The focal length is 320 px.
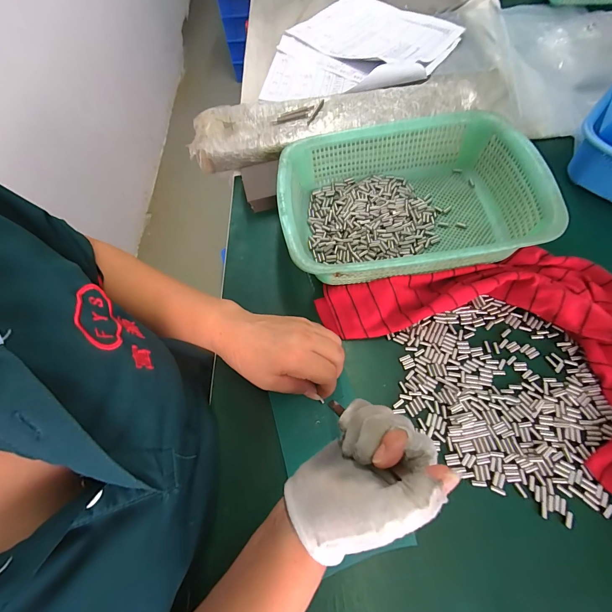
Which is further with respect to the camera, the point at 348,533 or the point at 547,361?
the point at 547,361

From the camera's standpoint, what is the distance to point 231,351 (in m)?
0.310

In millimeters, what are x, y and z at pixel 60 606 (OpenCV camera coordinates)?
(-114, 140, 149)

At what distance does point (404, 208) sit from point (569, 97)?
370mm

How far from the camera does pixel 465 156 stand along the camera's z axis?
1.478ft

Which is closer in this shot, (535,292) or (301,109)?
(535,292)

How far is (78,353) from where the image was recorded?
7.28 inches

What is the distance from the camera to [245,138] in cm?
48.3

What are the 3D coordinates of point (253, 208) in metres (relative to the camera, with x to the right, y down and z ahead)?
(-0.077, -0.144, 0.473)

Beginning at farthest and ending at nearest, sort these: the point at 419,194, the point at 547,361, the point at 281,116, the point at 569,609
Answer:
the point at 281,116 > the point at 419,194 > the point at 547,361 > the point at 569,609

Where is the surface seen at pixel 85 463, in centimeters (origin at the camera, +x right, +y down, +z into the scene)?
(-11.3, 8.1, 16.3)

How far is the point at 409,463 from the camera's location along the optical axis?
0.733 feet

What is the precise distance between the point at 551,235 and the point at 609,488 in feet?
0.788

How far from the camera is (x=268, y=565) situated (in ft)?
0.715

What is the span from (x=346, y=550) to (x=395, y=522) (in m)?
0.044

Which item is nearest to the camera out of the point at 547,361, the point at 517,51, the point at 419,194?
the point at 547,361

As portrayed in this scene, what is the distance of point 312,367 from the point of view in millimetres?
302

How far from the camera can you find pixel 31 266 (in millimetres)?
189

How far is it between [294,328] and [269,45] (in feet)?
2.189

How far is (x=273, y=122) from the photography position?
0.499 metres

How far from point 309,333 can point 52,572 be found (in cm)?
22.9

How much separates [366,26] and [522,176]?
53.1 centimetres

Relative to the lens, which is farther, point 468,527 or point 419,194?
point 419,194
